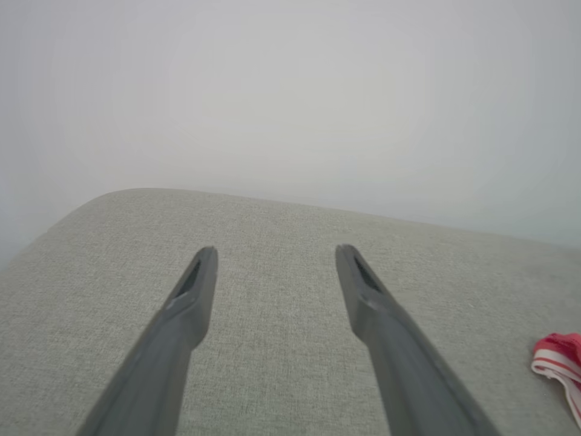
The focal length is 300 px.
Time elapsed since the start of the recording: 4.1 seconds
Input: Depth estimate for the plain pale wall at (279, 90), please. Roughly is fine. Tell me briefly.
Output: Close to 49 centimetres.
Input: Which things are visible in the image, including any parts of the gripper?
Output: Two gripper fingers, a grey surface, a pale wall, and a red and white item.
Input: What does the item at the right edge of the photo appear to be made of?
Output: It appears to be made of fabric.
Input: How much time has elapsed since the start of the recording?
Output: 4.1 seconds
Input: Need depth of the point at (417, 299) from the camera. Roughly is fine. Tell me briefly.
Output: The camera is 28 centimetres from the point at (417, 299).
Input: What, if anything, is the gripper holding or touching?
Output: The gripper does not appear to be holding or touching anything.
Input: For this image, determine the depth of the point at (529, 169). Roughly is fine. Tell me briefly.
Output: I'd say 55 centimetres.
